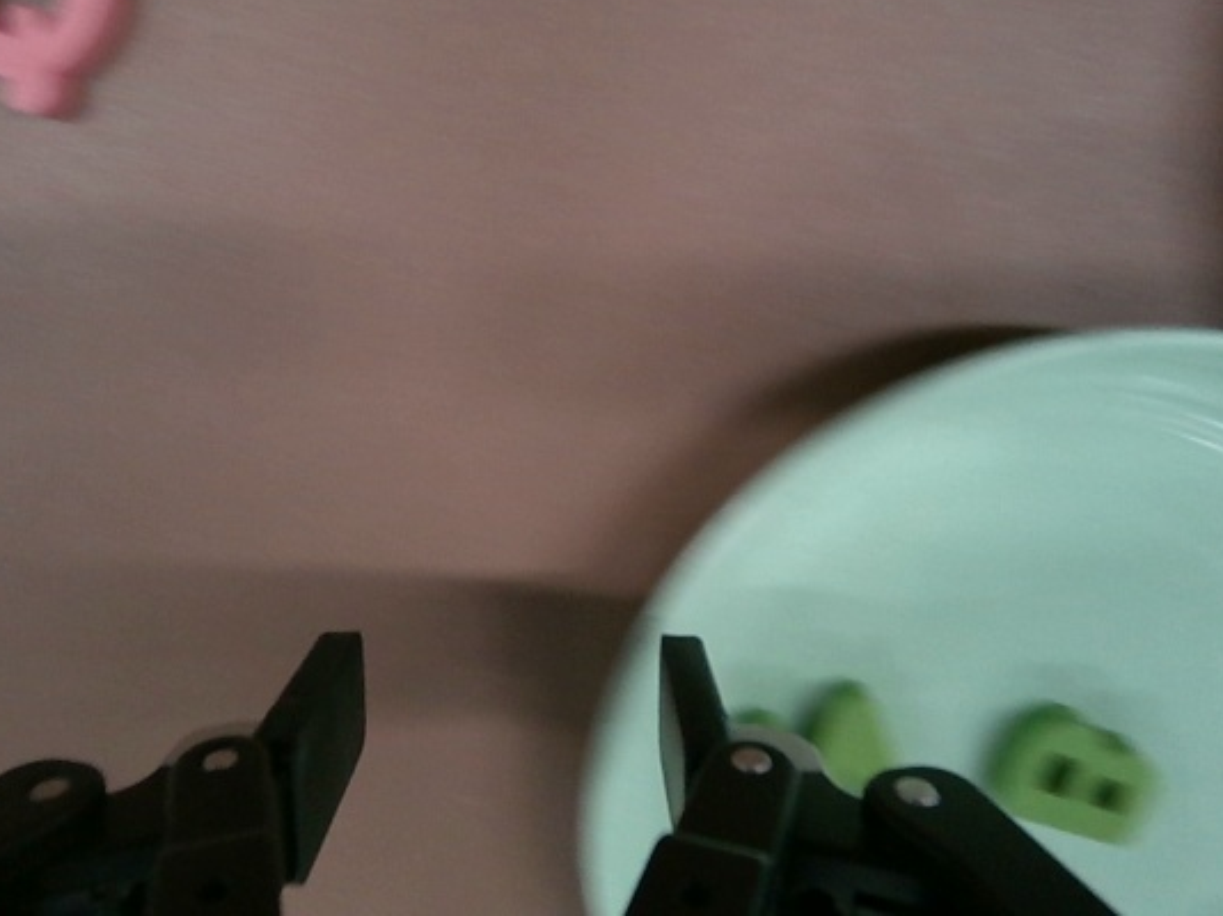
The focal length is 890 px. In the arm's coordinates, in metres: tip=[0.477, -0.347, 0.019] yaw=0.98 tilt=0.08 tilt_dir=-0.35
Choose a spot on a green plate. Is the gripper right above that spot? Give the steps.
Green plate: at (1052, 520)
Where the gripper would land: (513, 638)
Offset right in the picture ≈ 0.113 m
Offset up in the picture ≈ 0.027 m
Picture right, in the arm's axes = (cos(yaw), sin(yaw)) = (cos(0.98), sin(0.98)) = (0.557, 0.830)
Picture up, in the arm's axes = (-sin(yaw), cos(yaw)) = (-0.830, 0.557)
Move = offset right * picture right + offset up * picture up = 0.113 * (0.557, 0.830) + 0.027 * (-0.830, 0.557) = (0.041, 0.109) m
New position = tip + move = (0.477, -0.347) + (0.041, 0.109) = (0.518, -0.238) m
Distance to move = sqrt(0.041^2 + 0.109^2) = 0.116 m
Lined up (within 0.02 m)? 0.116 >= 0.02, so no
